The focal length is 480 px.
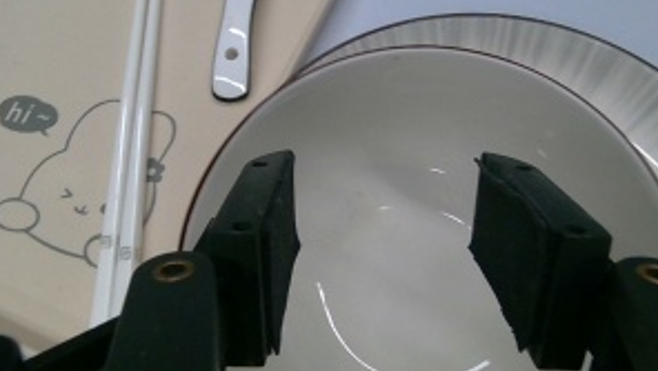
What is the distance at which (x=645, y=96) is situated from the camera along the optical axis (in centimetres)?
17.2

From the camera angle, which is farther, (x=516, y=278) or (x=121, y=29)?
(x=121, y=29)

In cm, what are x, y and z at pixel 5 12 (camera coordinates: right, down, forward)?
(-17.0, -9.2, 25.6)

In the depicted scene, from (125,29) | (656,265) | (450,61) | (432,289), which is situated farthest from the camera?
(125,29)

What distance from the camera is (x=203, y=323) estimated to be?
6.0 centimetres

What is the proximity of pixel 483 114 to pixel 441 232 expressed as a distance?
51 mm

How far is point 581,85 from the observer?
18.4cm

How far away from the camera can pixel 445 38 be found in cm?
19.2

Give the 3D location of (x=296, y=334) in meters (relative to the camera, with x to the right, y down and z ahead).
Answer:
(-0.011, 0.052, 0.171)

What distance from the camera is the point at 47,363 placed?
0.210 ft

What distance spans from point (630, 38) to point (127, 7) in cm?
24.6

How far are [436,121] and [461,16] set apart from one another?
6.5 centimetres

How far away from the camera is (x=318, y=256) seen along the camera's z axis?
0.175 metres

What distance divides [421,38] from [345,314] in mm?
111

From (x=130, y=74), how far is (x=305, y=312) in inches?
5.54

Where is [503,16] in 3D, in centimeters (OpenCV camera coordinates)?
(6.9, -6.7, 18.6)

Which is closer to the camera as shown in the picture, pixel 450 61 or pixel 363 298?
pixel 450 61

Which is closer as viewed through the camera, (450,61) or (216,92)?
(450,61)

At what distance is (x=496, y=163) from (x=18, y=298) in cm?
18.6

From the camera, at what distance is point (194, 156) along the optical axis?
0.208 m

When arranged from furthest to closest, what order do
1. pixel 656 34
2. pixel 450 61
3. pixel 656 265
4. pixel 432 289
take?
1. pixel 656 34
2. pixel 432 289
3. pixel 450 61
4. pixel 656 265

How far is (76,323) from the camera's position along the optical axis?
0.183 meters

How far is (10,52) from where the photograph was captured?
0.800ft
